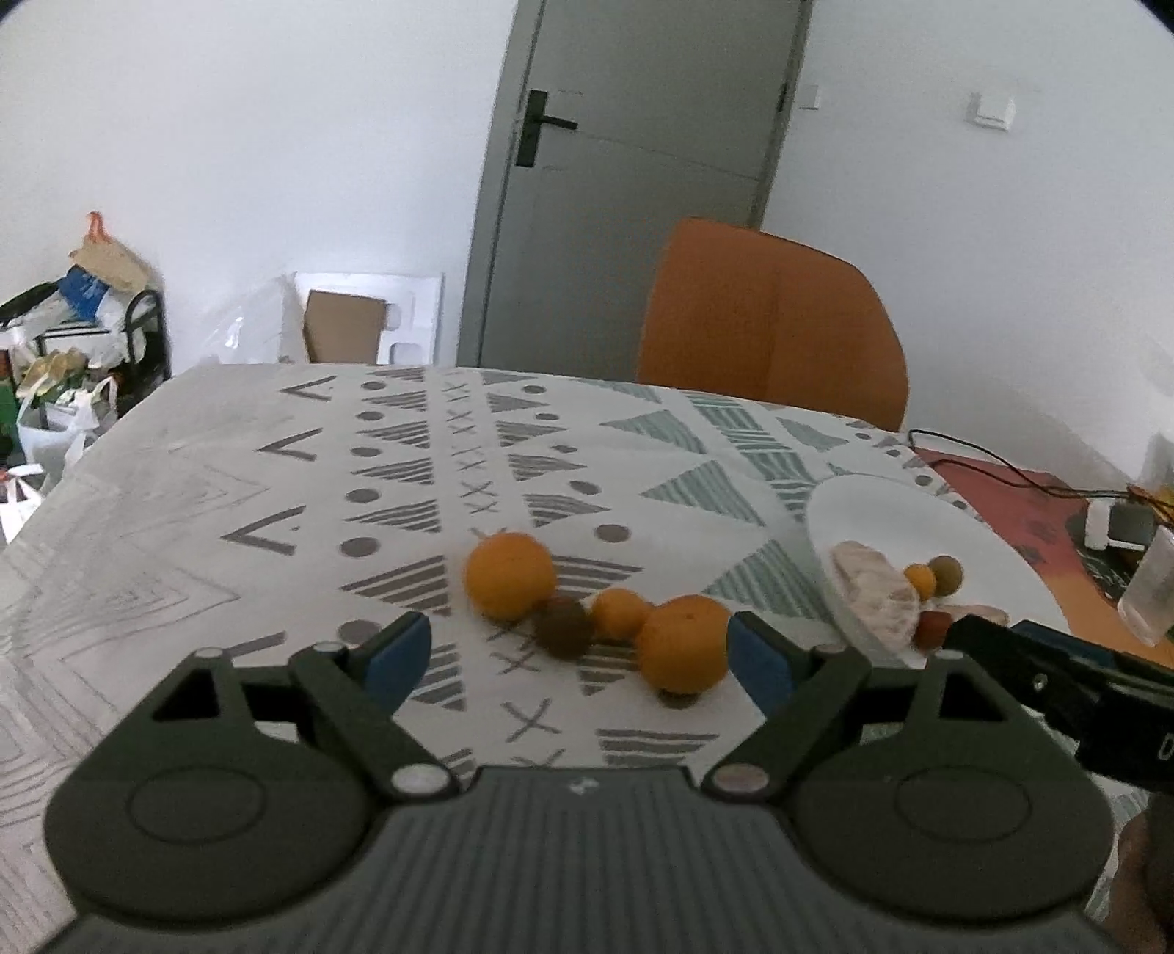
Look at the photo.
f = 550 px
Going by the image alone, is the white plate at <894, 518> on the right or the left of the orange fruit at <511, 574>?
Right
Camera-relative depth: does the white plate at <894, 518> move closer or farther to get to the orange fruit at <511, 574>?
Closer
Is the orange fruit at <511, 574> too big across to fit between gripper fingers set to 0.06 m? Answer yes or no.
No
